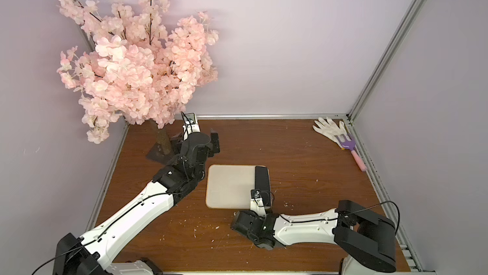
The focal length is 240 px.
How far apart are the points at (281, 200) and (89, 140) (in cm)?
73.0
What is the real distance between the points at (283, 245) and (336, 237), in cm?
18.6
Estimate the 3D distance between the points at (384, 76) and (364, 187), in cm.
48.6
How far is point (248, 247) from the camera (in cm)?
83.0
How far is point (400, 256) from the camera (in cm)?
81.6
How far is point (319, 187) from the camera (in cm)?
97.6
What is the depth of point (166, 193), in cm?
51.4
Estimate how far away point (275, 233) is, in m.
0.596
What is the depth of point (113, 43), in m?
0.494
